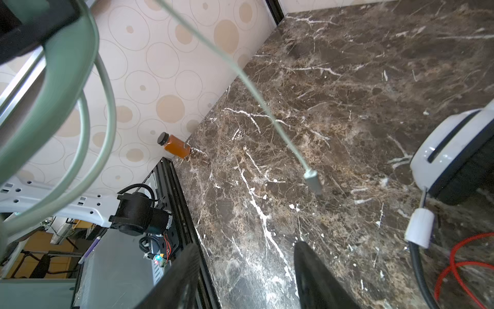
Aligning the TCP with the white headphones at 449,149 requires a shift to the right.
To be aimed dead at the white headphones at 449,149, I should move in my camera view up.
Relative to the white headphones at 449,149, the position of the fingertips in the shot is lower.
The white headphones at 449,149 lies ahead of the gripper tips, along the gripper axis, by 9 centimeters.
